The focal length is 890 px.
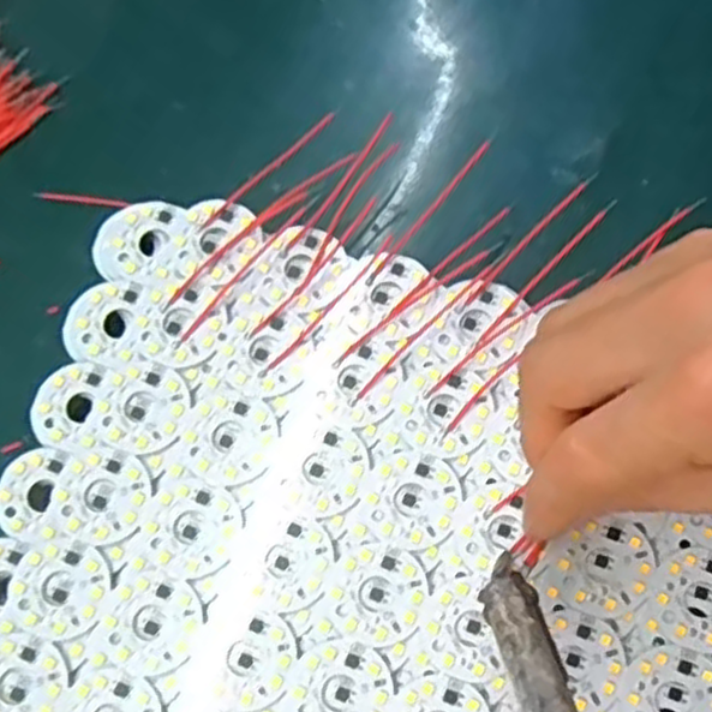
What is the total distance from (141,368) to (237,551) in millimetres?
70

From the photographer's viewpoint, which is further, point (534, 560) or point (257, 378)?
point (257, 378)

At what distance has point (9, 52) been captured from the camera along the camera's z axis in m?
0.364

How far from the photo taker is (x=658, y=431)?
195mm

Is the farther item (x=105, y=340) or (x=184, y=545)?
(x=105, y=340)

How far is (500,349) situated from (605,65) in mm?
127

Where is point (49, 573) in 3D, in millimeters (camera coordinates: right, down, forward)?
(-94, 68, 279)

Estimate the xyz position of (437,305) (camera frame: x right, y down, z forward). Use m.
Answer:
(0.027, -0.016, 0.297)

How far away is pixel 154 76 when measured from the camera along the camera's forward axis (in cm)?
36.0

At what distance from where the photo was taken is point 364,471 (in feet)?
0.917

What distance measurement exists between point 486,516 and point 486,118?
151 mm

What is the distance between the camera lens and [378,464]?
0.280m

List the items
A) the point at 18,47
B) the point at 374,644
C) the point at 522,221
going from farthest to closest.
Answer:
1. the point at 18,47
2. the point at 522,221
3. the point at 374,644

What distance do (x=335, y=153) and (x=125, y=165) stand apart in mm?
77

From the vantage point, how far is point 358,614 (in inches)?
10.37

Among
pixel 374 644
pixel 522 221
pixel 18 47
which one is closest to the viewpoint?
pixel 374 644

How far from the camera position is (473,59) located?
1.128ft

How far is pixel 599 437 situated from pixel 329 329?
0.115m

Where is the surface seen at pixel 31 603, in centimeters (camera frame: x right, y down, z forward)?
(-9.9, 7.7, 27.6)

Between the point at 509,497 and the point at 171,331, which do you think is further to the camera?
the point at 171,331

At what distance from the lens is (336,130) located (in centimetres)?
34.5

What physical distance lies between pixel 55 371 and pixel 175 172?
0.290ft

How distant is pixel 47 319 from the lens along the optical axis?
32.8 centimetres
